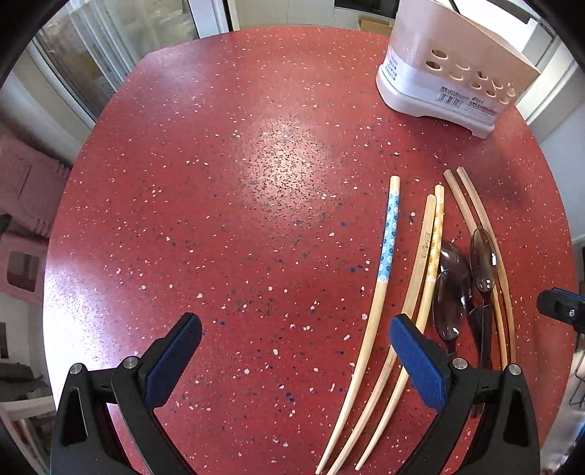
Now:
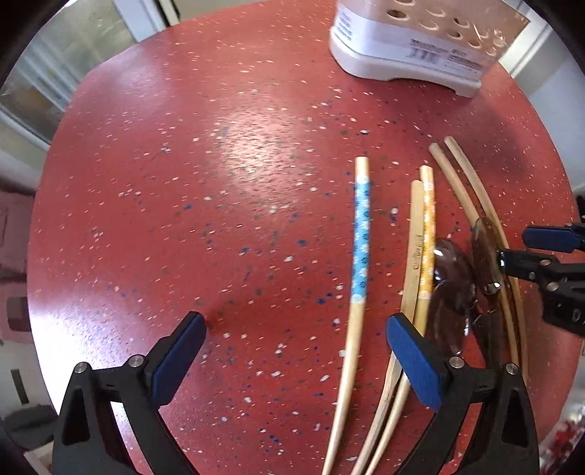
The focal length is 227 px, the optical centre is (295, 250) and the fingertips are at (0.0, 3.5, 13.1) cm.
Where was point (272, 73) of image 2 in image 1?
[329, 95]
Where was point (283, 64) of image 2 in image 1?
[338, 89]
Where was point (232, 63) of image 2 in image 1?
[295, 79]
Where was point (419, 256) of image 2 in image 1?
[427, 248]
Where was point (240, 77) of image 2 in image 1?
[302, 92]
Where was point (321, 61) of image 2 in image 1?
[368, 93]
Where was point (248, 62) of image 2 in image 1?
[310, 81]
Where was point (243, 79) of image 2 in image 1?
[304, 94]
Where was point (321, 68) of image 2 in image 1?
[368, 98]
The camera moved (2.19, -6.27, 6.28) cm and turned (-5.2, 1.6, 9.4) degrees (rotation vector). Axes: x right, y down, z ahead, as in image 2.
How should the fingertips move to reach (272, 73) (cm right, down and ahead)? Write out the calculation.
In image 1: (329, 95)
Lens distortion: too large to triangulate
Depth by eye ≈ 13.7 cm
Right of the camera ≈ -1.9 cm
Down from the camera ≈ -13.9 cm
From the fingertips = (right, down, depth) - fingertips = (-1.9, -13.9, 13.7) - (0.0, 3.5, 13.1) = (-1.9, -17.4, 0.6) cm
Is that point where the fingertips would close? no
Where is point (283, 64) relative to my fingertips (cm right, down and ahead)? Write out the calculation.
In image 1: (338, 89)
Lens distortion: too large to triangulate
Depth by eye ≈ 13.8 cm
Right of the camera ≈ -1.0 cm
Down from the camera ≈ -15.1 cm
From the fingertips = (right, down, depth) - fingertips = (-1.0, -15.1, 13.8) - (0.0, 3.5, 13.1) = (-1.0, -18.6, 0.7) cm
Is that point where the fingertips would close? no
